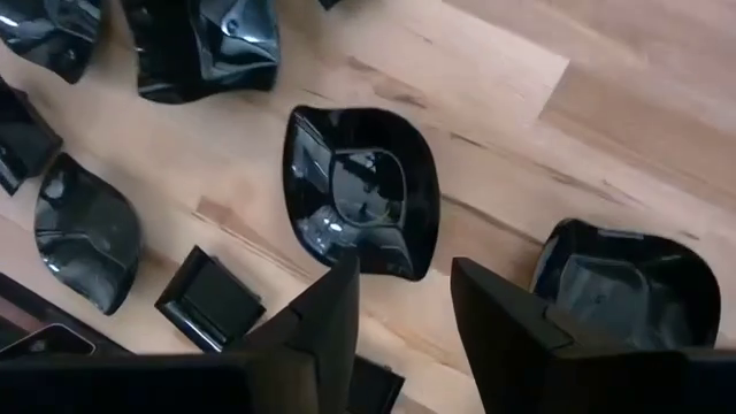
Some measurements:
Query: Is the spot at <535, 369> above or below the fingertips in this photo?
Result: below
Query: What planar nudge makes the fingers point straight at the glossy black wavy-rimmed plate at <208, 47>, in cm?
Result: 10.3 to the left, 6.7 up
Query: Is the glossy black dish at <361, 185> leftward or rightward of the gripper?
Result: left
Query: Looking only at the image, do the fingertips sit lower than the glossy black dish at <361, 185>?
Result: yes
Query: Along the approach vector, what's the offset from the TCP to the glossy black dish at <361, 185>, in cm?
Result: 9.1
